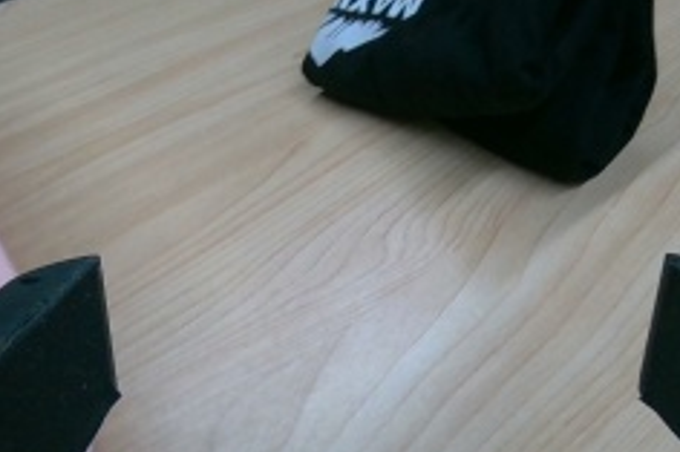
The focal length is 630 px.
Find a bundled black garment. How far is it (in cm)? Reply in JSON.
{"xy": [488, 33], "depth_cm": 23.4}
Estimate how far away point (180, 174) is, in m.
0.287
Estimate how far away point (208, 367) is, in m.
0.221
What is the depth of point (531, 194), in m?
0.268
